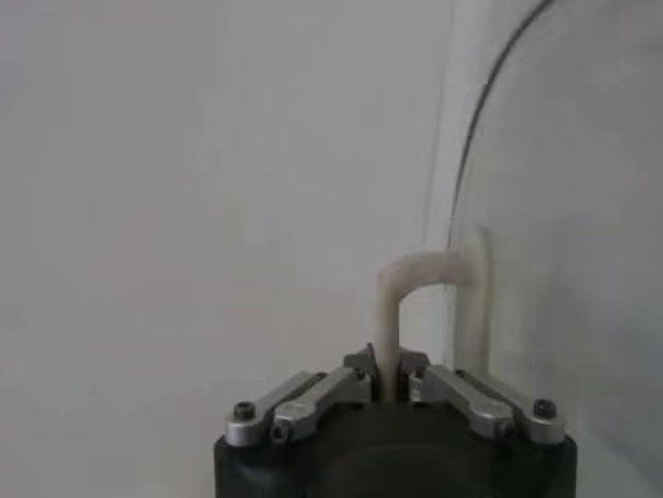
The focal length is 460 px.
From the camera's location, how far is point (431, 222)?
503mm

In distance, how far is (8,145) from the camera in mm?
482

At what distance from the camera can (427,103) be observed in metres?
0.48

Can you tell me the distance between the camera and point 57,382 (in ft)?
1.75

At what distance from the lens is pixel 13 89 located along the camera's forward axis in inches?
18.60

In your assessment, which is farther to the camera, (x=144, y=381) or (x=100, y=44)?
(x=144, y=381)

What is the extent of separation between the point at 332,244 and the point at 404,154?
0.13 m

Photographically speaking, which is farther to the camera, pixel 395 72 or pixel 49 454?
pixel 49 454

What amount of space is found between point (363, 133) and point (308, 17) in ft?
0.42

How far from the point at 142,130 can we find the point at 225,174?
9.4 centimetres

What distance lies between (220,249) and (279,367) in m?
0.15

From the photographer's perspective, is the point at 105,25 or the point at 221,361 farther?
the point at 221,361

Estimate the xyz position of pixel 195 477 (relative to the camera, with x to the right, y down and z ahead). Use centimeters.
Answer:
(-16.5, 27.8, 55.7)

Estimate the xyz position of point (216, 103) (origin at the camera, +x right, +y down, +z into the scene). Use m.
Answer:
(-0.119, -0.151, 0.480)

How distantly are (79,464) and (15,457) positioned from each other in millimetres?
71

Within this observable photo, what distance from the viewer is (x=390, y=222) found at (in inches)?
19.94

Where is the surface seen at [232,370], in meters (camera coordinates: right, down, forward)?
(-0.114, 0.140, 0.534)

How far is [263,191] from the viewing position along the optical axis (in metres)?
0.50

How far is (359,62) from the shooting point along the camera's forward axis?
0.47 m

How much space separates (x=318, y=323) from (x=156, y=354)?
0.19 m

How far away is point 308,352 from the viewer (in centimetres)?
53.3
